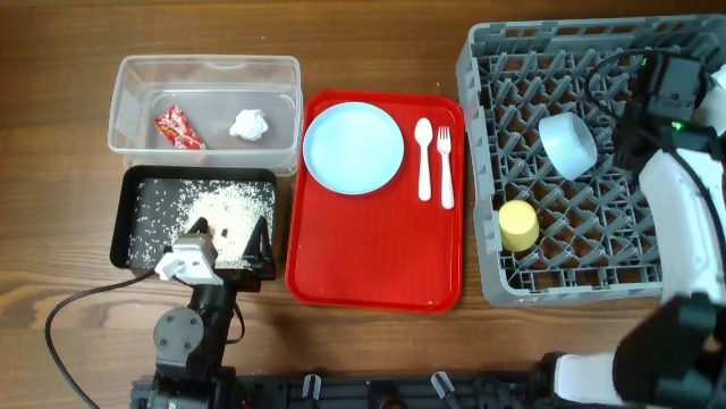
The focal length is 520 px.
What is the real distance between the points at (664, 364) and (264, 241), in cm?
49.9
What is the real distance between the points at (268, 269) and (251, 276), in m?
0.034
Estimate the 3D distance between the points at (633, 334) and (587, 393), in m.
0.156
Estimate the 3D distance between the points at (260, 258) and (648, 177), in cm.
46.3
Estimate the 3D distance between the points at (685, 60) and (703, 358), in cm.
32.1
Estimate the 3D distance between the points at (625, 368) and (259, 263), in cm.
43.9
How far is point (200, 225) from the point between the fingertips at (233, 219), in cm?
5.0
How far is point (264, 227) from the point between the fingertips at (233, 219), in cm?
5.4
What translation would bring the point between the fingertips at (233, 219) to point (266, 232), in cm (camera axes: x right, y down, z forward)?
5.1, 1.7, -1.8
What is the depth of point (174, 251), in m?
0.710
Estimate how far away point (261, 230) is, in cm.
71.7
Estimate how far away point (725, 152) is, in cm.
62.3
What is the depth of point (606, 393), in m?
0.540
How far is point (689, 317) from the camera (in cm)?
40.5
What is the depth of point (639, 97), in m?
0.614
